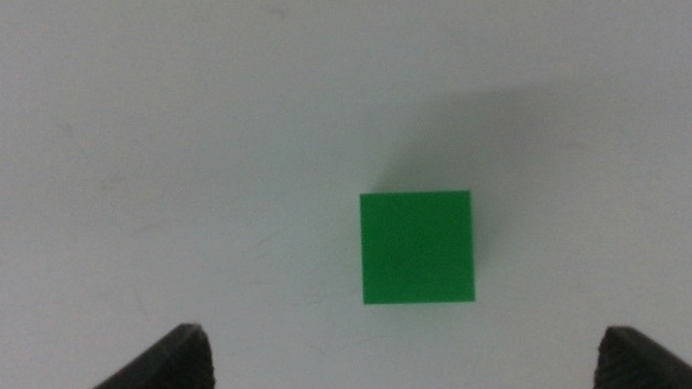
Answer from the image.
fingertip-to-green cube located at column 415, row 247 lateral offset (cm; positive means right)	+1.2
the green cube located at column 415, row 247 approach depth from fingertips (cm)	14.3
